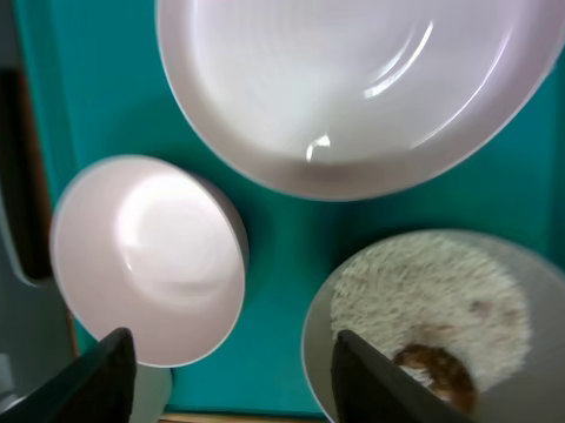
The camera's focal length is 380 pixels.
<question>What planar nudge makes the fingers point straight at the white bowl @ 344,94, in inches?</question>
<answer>2.3 inches right, 1.7 inches up</answer>
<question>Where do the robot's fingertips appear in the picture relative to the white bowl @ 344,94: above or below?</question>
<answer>below</answer>
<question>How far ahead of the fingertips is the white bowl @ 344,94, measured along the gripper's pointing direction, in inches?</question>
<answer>approximately 5.5 inches</answer>
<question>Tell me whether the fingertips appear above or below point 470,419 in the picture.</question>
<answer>above</answer>
